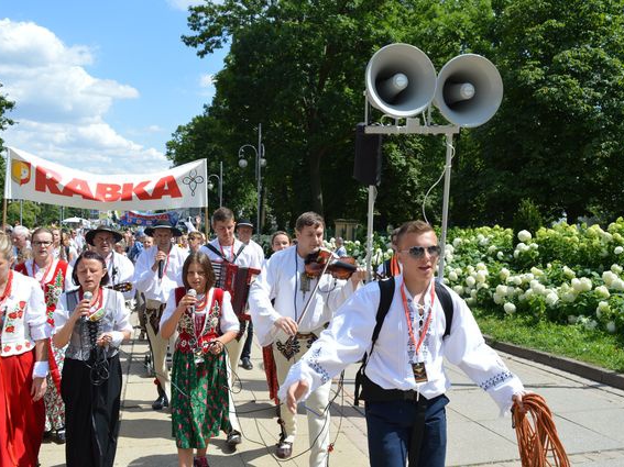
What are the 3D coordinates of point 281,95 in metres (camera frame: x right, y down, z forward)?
(-1.34, -6.03, 27.54)

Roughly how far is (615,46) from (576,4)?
7.66ft

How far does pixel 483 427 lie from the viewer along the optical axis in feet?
19.9

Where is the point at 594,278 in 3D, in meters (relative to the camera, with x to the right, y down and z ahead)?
(4.78, 0.76, 10.79)

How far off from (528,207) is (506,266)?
106 inches

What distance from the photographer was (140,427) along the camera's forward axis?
5.89 metres

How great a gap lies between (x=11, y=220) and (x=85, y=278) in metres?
77.4

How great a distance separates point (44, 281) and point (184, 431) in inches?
83.1

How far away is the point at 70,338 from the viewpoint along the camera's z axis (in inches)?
172

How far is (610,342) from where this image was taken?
8.87 metres

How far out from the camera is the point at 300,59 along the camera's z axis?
28.7m

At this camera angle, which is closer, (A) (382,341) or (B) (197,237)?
(A) (382,341)

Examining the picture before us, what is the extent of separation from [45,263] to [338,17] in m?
24.0

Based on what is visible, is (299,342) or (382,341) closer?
(382,341)

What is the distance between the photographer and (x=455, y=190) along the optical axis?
27.3m

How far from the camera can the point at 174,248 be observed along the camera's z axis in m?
7.79

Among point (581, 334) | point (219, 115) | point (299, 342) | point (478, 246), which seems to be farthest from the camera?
point (219, 115)

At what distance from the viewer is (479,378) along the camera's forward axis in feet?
10.7

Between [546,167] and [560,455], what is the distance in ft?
79.0

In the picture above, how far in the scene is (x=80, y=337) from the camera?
435cm

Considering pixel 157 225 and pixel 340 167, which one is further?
pixel 340 167

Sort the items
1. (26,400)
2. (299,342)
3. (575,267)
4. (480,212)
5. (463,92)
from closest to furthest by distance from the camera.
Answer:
1. (26,400)
2. (299,342)
3. (463,92)
4. (575,267)
5. (480,212)

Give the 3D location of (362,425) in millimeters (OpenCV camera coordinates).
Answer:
(489, 1861, 6130)
